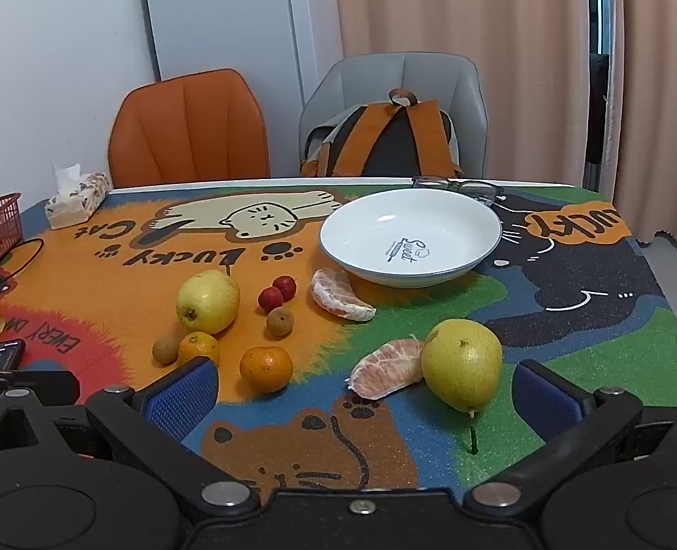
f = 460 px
Q1. the depth at pixel (607, 234)?
A1. 524 mm.

Q2. How far is pixel (571, 81) beyond pixel (506, 334) as seen from the camera?
A2. 1060 mm.

Q3. Tell me if pixel (570, 232) is nearer to the camera than 1000 mm. (Y/N)
A3. Y.

Q4. Tell me the distance from the viewpoint to pixel (280, 460).
A4. 322 mm.

Q5. How far is pixel (567, 110) away from pixel (280, 460)?
A5. 1700 mm.

Q6. How far off is pixel (506, 334) from pixel (674, 437)?
A6. 355 mm.

